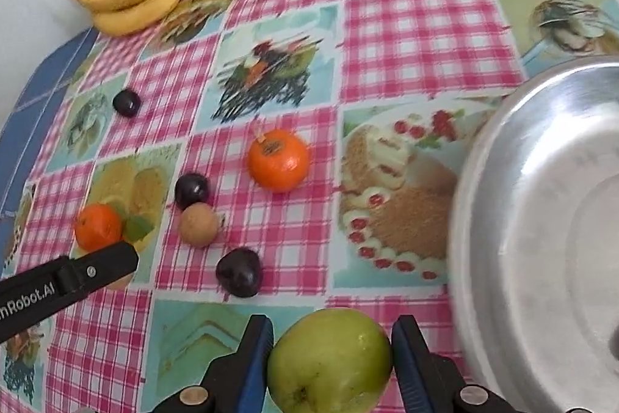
How much distance separates the camera from the green fruit at (x=328, y=370)?
Options: 1 inch | 4 inches | 2 inches | 7 inches
4 inches
is the orange fruit at (x=277, y=160) thinner than 0.7 inches across
Options: No | Yes
No
Estimate the true distance between the green fruit at (x=328, y=370) and the steel bowl at (x=613, y=188).
Options: 68 inches | 15 inches | 7 inches | 32 inches
7 inches
